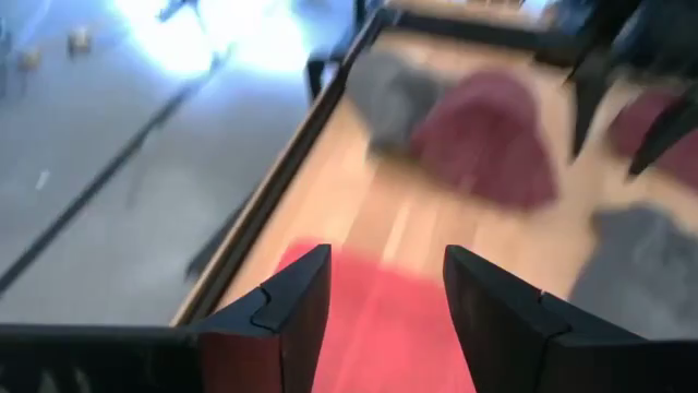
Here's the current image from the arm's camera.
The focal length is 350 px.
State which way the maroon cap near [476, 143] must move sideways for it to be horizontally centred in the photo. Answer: left
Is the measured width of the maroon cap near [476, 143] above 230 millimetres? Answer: no
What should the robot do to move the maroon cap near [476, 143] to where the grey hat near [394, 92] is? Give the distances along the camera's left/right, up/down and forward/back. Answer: 93 millimetres to the left, then 79 millimetres up, then 56 millimetres forward
